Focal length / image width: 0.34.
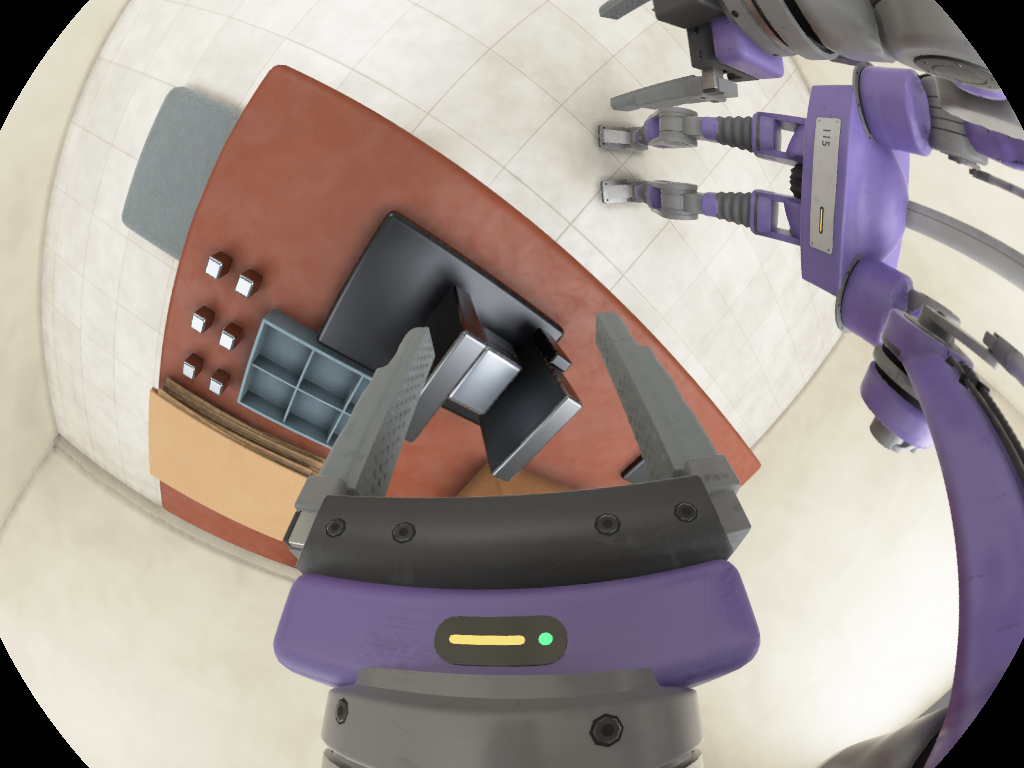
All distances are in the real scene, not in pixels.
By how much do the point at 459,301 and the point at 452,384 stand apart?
0.087 meters

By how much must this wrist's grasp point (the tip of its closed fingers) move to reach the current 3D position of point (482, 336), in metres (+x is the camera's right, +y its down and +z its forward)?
(-0.024, -0.014, 0.107)

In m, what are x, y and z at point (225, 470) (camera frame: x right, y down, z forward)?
(-0.451, 0.136, 0.399)

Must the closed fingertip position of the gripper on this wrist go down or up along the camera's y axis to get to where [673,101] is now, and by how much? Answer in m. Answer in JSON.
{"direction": "up", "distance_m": 0.159}

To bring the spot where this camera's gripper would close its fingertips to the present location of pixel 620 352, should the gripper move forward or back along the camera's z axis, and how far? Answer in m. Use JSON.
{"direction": "back", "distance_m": 0.041}

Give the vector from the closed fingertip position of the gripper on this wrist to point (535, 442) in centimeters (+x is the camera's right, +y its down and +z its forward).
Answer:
(2.3, 8.2, 16.9)

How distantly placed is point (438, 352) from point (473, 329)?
0.037 metres

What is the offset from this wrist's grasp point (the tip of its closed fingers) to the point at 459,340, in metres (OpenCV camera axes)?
(-0.041, -0.009, 0.094)

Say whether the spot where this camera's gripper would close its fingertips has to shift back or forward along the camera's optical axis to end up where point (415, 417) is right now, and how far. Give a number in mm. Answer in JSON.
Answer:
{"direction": "forward", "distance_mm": 122}

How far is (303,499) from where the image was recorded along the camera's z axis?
0.073 m

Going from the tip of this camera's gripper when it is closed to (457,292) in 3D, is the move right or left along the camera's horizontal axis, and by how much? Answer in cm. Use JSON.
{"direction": "left", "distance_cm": 5.6}

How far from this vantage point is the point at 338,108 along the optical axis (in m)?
0.249

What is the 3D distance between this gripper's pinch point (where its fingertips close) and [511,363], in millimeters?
196

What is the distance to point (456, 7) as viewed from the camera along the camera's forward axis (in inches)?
23.27

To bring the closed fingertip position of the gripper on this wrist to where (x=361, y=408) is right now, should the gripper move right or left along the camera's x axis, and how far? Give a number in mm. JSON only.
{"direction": "left", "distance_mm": 52}

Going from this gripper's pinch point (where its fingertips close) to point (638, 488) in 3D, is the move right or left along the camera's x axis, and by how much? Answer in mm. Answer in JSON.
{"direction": "right", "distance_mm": 24}

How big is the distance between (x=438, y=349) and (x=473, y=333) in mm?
41

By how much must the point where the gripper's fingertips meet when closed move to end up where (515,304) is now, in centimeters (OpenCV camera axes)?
(0.4, -6.8, 22.7)

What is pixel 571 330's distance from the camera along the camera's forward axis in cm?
46.1

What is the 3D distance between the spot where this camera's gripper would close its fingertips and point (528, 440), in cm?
18.4
